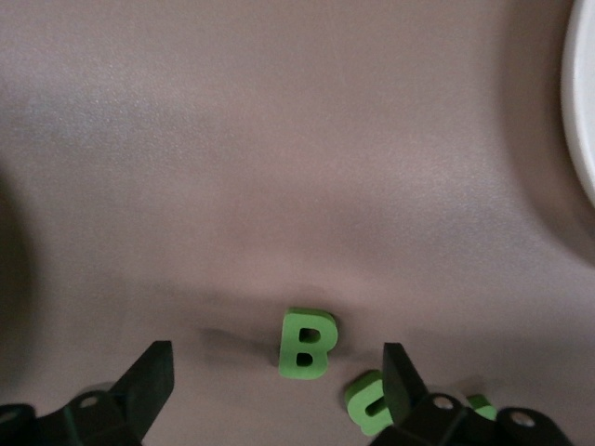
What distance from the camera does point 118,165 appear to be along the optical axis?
15.3 cm

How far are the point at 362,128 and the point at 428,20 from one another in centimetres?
5.1

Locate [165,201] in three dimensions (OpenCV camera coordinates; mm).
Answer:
(-59, -11, 156)

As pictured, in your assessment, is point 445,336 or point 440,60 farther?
point 445,336

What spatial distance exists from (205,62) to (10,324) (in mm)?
145

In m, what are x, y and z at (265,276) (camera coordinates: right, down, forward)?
(-0.016, 0.022, 0.163)

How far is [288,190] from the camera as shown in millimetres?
157

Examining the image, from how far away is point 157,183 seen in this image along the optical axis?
6.09 inches

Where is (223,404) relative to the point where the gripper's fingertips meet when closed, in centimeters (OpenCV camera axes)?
(-2.7, 2.3, 0.8)

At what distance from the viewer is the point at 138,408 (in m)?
0.12

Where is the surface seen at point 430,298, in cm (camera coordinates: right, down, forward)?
(6.1, 3.3, 16.7)

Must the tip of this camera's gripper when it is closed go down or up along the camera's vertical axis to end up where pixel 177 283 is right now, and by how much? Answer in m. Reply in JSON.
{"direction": "up", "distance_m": 0.037}

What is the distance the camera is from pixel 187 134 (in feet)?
0.50

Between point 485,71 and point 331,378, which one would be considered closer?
point 485,71

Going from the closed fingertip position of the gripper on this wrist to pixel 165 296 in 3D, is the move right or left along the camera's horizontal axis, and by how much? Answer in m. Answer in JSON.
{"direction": "left", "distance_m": 0.051}

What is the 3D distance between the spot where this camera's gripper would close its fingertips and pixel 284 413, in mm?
31

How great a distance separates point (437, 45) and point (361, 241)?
0.289 feet

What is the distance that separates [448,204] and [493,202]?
0.02m

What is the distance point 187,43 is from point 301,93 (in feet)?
0.17

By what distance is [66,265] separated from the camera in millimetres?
158

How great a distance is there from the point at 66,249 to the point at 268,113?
0.11 meters

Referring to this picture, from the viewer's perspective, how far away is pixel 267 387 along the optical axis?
0.17m

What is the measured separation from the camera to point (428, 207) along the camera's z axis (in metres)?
0.16

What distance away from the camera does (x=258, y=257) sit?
161mm
